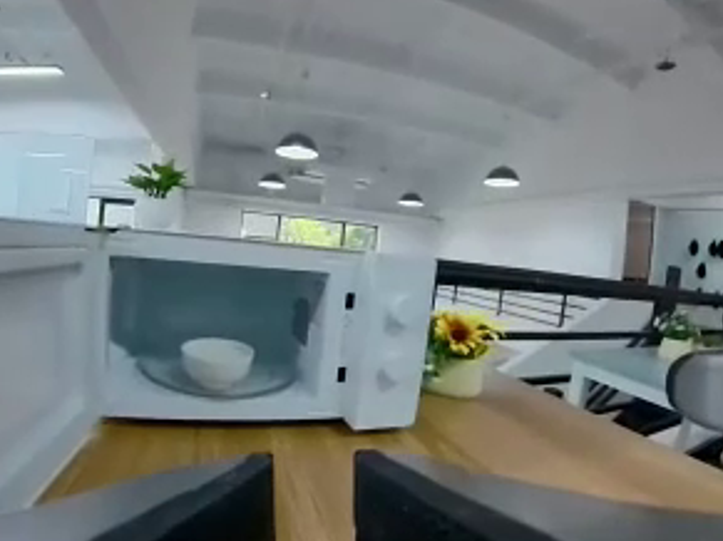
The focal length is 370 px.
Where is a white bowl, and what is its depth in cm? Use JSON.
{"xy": [219, 361], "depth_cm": 47.8}
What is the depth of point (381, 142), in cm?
586.7
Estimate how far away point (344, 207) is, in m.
6.583
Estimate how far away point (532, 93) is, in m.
4.343
